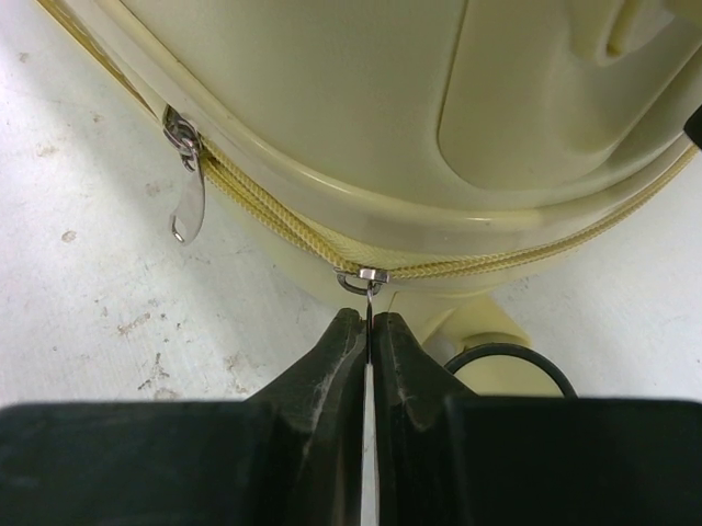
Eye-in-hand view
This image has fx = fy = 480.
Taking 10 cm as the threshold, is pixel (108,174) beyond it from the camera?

yep

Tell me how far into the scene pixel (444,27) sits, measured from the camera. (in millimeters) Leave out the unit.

68

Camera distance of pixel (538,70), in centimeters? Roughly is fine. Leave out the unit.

7

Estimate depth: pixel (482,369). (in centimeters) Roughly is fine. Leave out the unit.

17

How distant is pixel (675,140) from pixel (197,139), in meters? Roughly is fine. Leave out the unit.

0.12

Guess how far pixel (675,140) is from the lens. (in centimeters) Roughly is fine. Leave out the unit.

11

